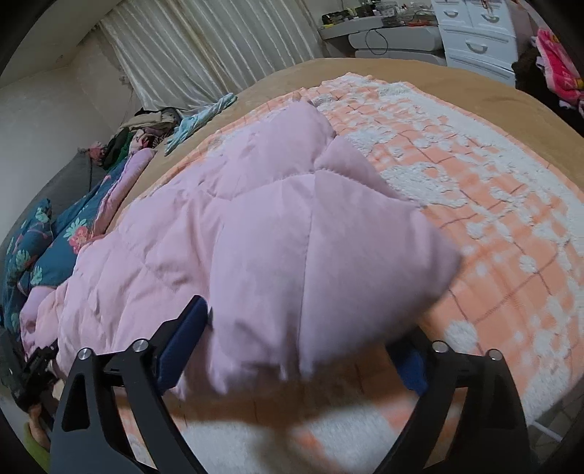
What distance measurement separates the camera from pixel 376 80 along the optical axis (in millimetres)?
395

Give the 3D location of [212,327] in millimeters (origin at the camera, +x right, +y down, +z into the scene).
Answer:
(-37, 41, 95)

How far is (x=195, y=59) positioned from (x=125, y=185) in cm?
186.5

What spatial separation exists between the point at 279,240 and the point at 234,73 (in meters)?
2.747

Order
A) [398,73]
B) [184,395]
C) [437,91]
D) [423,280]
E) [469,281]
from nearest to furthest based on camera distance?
1. [423,280]
2. [184,395]
3. [469,281]
4. [437,91]
5. [398,73]

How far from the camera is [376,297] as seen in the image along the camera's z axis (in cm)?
6.2

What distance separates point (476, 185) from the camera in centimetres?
14.5

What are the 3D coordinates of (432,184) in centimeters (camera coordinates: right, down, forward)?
(12.7, -4.9, 16.7)

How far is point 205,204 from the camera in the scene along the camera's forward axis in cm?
16.0

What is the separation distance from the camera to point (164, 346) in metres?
0.067

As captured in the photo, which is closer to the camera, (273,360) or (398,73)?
(273,360)

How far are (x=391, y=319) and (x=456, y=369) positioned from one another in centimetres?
3.2

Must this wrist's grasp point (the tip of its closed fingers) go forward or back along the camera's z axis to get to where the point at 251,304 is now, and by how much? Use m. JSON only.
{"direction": "back", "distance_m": 0.054}

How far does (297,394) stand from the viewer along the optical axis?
13.5cm

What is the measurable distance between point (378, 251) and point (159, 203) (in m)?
0.198

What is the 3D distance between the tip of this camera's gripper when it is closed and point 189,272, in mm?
67

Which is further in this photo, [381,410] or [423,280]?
[381,410]

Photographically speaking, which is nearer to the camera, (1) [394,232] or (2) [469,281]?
(1) [394,232]

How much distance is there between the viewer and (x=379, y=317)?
0.204 ft

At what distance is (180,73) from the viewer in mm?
1776

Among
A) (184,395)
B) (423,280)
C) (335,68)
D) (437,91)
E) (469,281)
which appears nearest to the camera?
(423,280)

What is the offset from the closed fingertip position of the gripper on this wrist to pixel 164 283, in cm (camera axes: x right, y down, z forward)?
(-8.5, -0.7, 0.1)

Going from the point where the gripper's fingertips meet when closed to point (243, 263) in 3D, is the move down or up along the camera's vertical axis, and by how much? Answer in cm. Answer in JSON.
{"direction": "up", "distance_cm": 2.8}

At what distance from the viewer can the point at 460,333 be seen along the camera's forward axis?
11.0cm

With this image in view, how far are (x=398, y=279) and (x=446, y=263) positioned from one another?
2.0 cm

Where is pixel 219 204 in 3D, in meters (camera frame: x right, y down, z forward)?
(-0.051, -0.025, 0.153)

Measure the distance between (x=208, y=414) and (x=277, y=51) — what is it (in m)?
2.866
